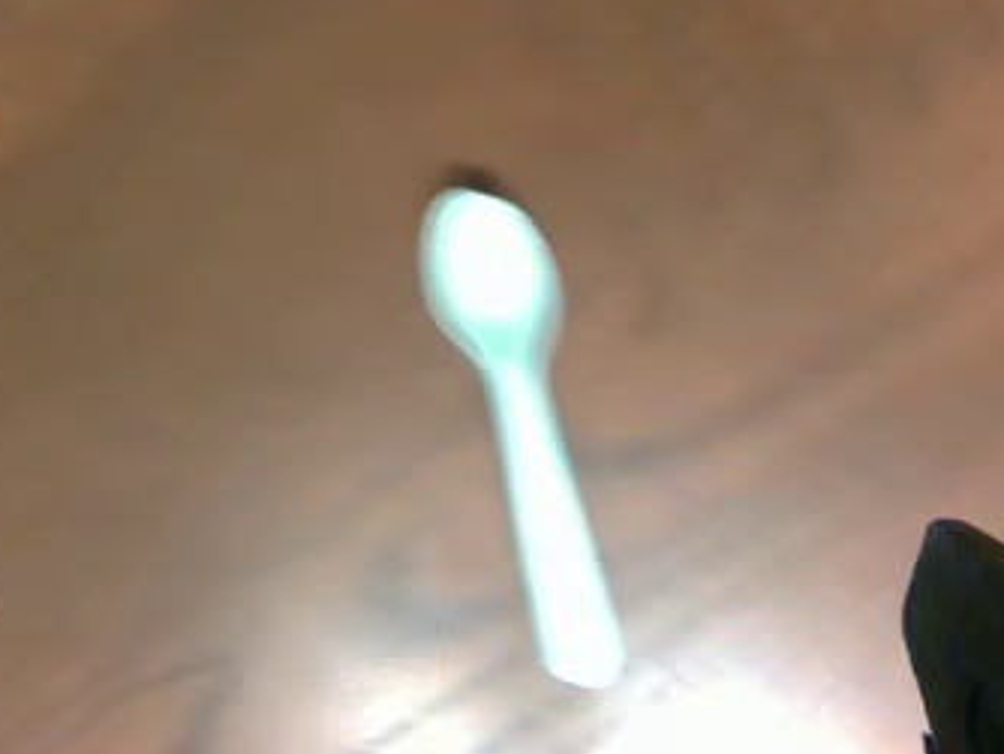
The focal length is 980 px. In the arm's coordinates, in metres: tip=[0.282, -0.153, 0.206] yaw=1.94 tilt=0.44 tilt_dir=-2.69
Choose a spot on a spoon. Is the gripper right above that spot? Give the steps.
Spoon: at (491, 286)
Going straight down, the gripper lands at: (457, 347)
Offset right in the picture ≈ 0.011 m
Offset up in the picture ≈ 0.019 m
Picture right, in the arm's axes = (cos(yaw), sin(yaw)) = (cos(1.94), sin(1.94)) = (-0.361, 0.933)
Picture up, in the arm's axes = (-sin(yaw), cos(yaw)) = (-0.933, -0.361)
Move = offset right * picture right + offset up * picture up = 0.011 * (-0.361, 0.933) + 0.019 * (-0.933, -0.361) = (-0.022, 0.003) m
Target = tip + move = (0.282, -0.153) + (-0.022, 0.003) = (0.260, -0.150) m
Length of the move = sqrt((-0.022)^2 + 0.003^2) = 0.022 m
Lined up (within 0.02 m)? 0.022 >= 0.02, so no
